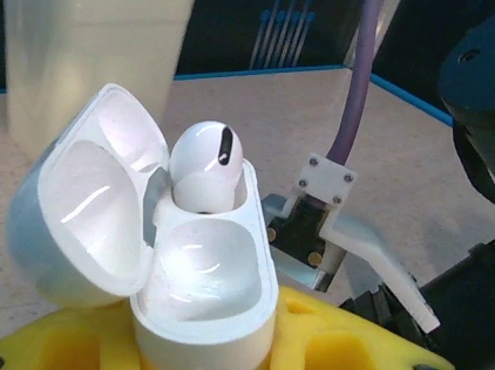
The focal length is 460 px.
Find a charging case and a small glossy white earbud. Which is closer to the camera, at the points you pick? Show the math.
Charging case: at (97, 233), depth ≈ 6.2 cm
Small glossy white earbud: at (207, 155), depth ≈ 8.9 cm
Compare the depths: 6.2 < 8.9
Answer: charging case
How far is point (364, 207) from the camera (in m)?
0.48
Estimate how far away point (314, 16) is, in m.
0.81
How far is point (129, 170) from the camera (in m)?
0.08
